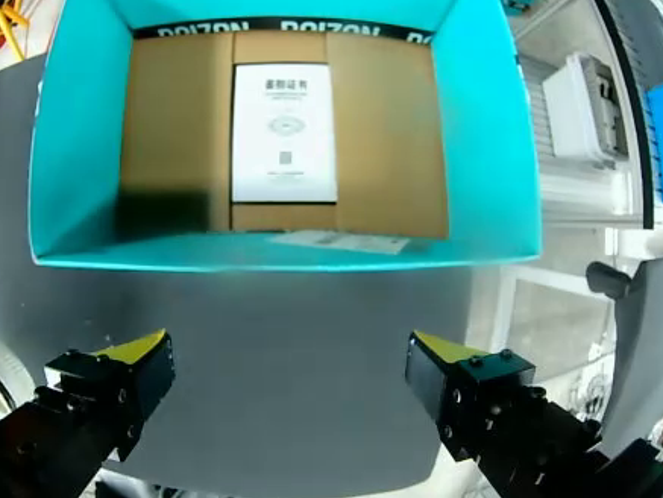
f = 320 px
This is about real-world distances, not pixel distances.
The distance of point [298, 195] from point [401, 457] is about 39.8 cm.
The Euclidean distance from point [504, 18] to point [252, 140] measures 29.2 cm.
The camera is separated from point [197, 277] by 33.5 cm.
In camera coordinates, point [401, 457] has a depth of 39.5 cm.
